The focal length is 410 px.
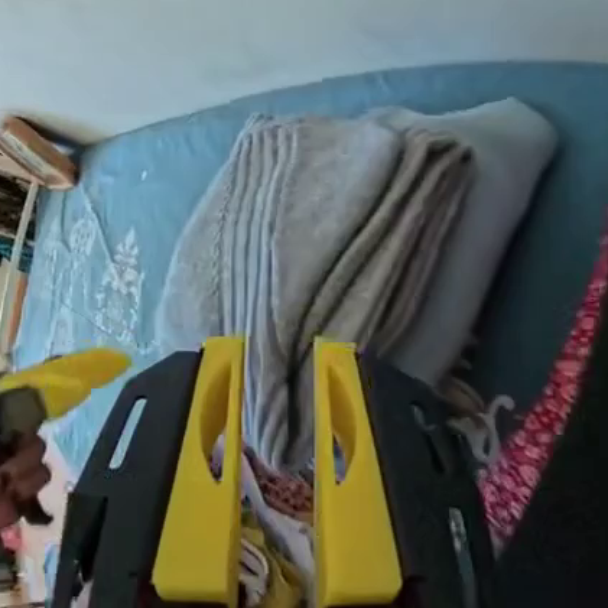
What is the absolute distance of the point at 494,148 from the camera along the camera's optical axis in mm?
339

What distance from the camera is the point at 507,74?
41.9 cm

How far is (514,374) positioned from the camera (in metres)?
0.362

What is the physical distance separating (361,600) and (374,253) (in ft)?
0.880

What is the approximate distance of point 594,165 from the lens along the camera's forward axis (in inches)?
13.58

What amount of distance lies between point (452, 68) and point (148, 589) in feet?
1.943

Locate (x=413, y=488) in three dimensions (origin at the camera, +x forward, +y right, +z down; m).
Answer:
(0.072, 0.022, 0.035)

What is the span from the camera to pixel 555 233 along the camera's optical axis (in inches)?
14.16

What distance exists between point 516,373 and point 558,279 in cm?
10.0

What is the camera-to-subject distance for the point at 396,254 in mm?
298

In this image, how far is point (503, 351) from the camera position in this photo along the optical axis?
374 mm

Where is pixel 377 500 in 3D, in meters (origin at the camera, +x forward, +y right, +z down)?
(0.070, 0.014, 0.036)

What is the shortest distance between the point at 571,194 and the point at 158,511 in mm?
442

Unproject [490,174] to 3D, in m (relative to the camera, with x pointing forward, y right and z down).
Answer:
(0.329, 0.162, -0.116)

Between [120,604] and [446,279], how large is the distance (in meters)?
0.313

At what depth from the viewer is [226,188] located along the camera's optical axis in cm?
39.4

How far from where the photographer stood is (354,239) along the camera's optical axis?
12.14 inches

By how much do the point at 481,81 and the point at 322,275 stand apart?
35.4cm
